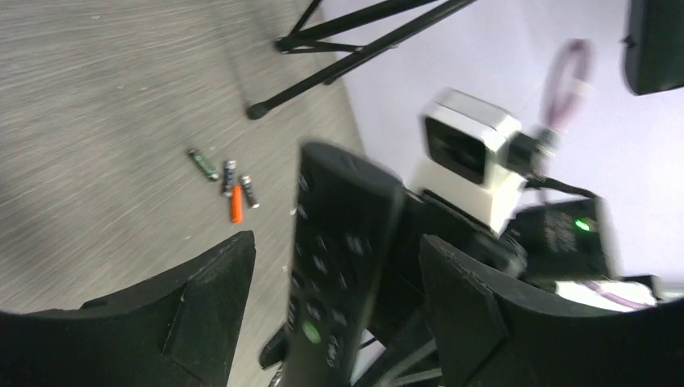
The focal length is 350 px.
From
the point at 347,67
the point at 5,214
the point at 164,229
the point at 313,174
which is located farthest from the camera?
the point at 347,67

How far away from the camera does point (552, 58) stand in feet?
1.871

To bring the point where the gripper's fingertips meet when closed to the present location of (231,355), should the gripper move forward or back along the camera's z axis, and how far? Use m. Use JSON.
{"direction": "back", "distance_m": 0.031}

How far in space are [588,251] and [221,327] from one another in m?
0.226

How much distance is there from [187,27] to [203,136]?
117 millimetres

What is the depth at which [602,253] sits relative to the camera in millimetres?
218

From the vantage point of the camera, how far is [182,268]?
3.86 inches

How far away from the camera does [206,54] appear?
391 millimetres

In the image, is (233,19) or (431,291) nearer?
(431,291)

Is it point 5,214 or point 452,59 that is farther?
point 452,59

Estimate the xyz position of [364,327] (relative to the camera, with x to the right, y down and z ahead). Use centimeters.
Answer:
(0.9, 5.2, 13.6)

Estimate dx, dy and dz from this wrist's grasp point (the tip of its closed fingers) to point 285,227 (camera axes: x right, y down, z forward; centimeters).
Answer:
(-7.8, 2.9, 34.7)

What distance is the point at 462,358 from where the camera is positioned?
3.75 inches

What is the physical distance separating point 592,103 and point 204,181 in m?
0.625

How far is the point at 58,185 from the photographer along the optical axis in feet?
0.853

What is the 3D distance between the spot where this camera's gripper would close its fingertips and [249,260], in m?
0.036

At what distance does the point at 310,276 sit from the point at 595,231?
19.3 centimetres

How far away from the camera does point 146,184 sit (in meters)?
0.321

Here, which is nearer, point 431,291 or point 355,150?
point 431,291

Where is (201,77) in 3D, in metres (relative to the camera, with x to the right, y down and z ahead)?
(-0.156, -0.129, 0.383)

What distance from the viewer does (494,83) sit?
0.620 m

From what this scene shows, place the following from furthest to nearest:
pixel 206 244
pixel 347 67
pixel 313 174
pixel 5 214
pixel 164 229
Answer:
pixel 347 67 > pixel 206 244 > pixel 164 229 > pixel 5 214 > pixel 313 174

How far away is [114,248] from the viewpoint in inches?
11.53

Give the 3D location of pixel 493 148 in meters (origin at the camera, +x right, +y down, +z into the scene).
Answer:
(0.072, -0.022, 0.166)

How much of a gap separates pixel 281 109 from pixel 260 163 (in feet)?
0.312

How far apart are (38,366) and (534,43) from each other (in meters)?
0.689

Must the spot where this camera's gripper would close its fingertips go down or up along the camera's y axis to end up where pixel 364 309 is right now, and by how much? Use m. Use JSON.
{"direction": "down", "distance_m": 0.024}
